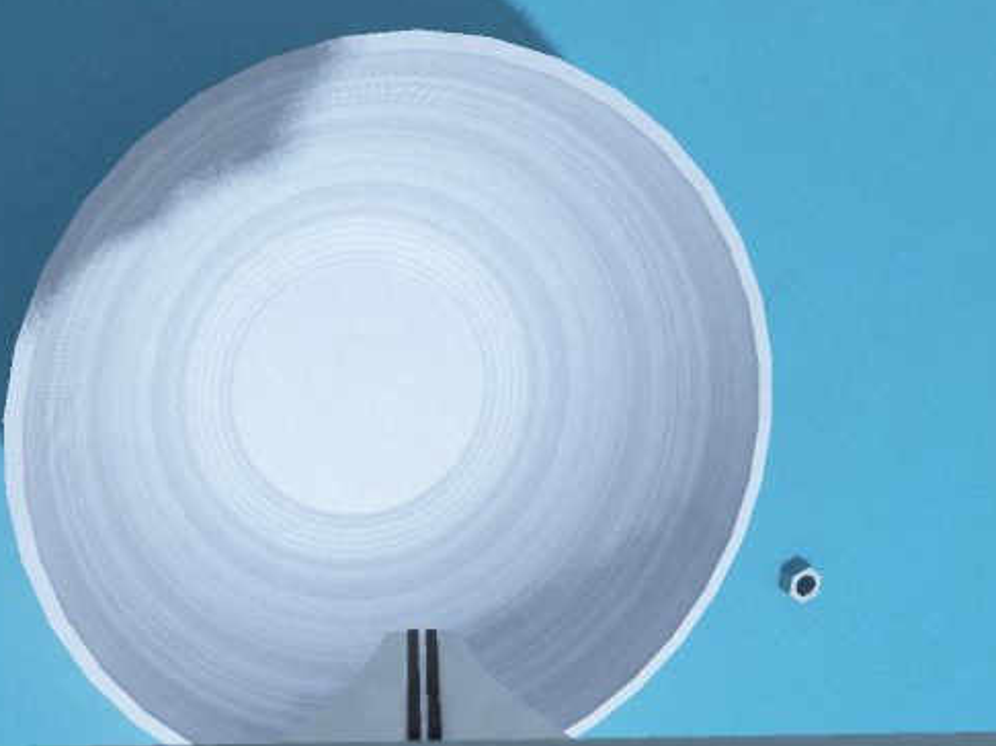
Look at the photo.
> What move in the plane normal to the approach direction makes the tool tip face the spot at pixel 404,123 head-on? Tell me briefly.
Jog 0.3 cm left and 5.9 cm up.
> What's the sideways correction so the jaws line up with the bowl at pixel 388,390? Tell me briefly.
Close to 0.7 cm left.
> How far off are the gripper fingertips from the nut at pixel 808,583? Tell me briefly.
approx 21.9 cm
